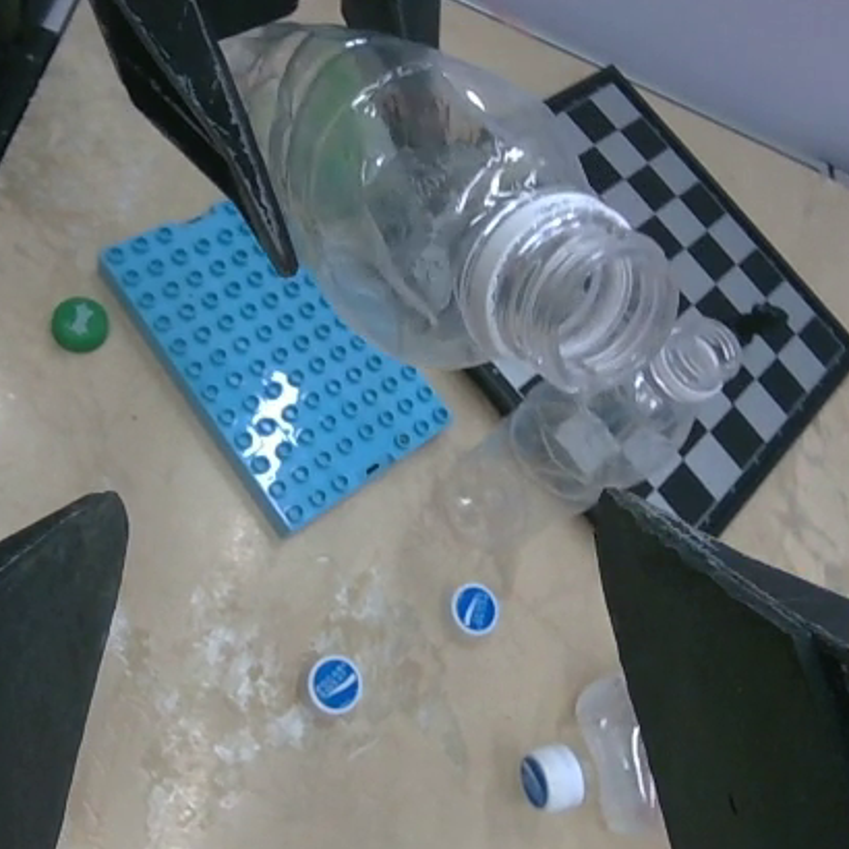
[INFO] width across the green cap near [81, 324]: 1.1 in
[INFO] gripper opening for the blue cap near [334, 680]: 1.1 in
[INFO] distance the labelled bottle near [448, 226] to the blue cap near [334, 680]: 12.5 in
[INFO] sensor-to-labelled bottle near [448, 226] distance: 5.7 in
